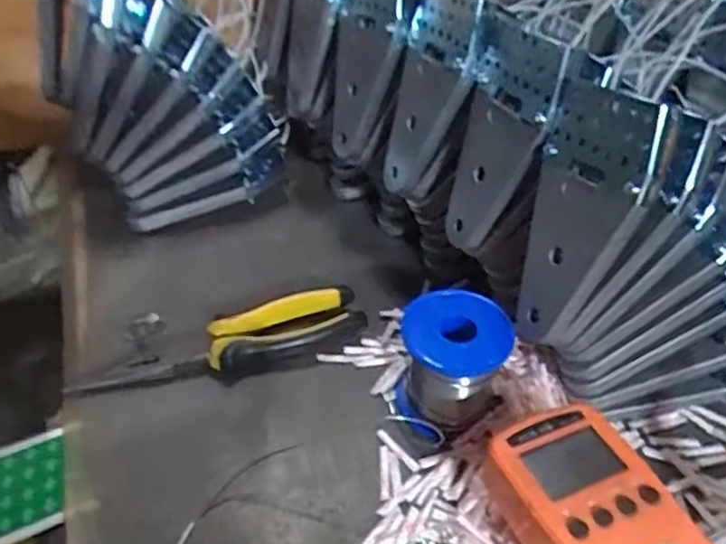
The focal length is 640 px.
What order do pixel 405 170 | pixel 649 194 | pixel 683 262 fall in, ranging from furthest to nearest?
pixel 405 170 → pixel 683 262 → pixel 649 194

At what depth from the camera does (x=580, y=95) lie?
310 mm

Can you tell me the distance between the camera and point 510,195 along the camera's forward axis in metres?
0.362

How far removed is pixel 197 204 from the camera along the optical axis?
1.725 ft

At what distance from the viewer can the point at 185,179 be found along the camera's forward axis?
508mm

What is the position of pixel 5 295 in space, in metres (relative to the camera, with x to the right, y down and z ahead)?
(-0.600, 0.040, 1.077)

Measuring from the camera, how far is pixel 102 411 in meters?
0.384

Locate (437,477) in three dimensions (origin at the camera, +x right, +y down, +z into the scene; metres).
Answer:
(0.041, 0.115, 0.357)

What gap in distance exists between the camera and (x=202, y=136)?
0.500 meters

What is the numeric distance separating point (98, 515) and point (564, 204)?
0.958 ft

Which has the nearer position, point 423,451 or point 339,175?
point 423,451

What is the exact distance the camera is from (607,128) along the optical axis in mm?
296

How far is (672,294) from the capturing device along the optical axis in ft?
1.112

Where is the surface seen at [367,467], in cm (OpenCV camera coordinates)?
(0.3, 11.1, 36.1)

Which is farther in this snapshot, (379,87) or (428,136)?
(379,87)

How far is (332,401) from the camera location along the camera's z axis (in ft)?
1.307

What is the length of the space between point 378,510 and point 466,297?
13.0 centimetres

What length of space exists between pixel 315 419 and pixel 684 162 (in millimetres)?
243

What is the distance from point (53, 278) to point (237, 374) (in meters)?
0.888

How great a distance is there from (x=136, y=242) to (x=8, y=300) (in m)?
0.738

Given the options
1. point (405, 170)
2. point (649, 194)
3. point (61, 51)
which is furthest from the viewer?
point (61, 51)

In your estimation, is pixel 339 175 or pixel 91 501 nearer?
pixel 91 501

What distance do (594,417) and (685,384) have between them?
97mm
